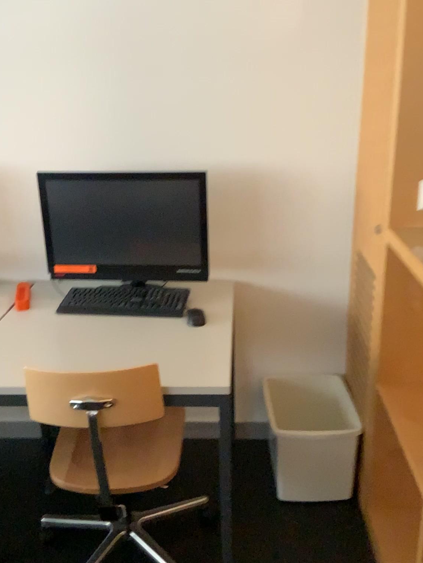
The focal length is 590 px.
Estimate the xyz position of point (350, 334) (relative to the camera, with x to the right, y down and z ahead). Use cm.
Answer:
(55, 21, 238)

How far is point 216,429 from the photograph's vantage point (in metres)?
2.30

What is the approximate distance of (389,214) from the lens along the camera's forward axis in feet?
5.93

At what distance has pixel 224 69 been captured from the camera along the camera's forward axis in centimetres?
205

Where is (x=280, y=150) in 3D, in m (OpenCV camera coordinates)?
(0.25, -0.48, 2.14)

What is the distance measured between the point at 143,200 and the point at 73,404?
2.45 feet

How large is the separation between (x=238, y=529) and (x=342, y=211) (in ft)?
3.90

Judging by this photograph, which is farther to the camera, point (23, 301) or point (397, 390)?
point (23, 301)

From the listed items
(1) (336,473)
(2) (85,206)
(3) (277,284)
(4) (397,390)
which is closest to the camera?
(4) (397,390)

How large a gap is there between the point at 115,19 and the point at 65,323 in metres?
1.05

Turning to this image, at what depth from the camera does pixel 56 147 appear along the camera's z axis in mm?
2185

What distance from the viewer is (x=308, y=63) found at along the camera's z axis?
2027mm

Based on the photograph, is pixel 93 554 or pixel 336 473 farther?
pixel 336 473

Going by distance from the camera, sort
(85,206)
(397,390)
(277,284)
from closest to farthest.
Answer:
(397,390)
(85,206)
(277,284)

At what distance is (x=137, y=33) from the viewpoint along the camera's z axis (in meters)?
2.01

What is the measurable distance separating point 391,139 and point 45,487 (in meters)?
1.75

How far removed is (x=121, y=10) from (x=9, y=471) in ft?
5.84

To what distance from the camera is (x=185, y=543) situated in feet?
6.60

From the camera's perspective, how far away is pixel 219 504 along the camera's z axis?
2121 millimetres

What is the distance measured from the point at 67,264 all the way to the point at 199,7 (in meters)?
1.00

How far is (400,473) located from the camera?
6.53 feet

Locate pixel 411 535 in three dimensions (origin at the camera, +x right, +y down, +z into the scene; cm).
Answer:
(63, 80, 192)
